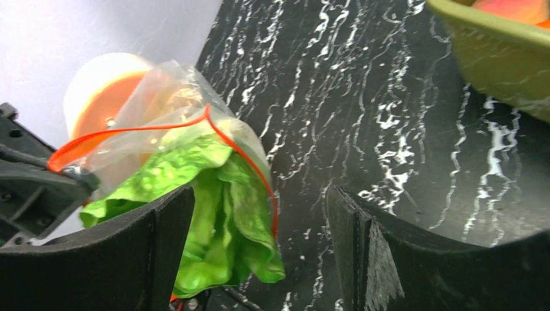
depth reading for the point at (502, 197) ... 29.3 cm.
depth reading for the point at (438, 55) ... 38.4 cm.
depth reading for the point at (255, 80) ... 60.4 cm.
depth reading for the point at (184, 207) ... 13.5 cm.
depth reading for the point at (100, 172) ... 18.2 cm.
depth reading for the point at (24, 144) ... 19.5 cm.
the point at (477, 153) range from camera ... 32.0 cm.
distance from the point at (24, 144) to the point at (184, 207) ... 14.9 cm.
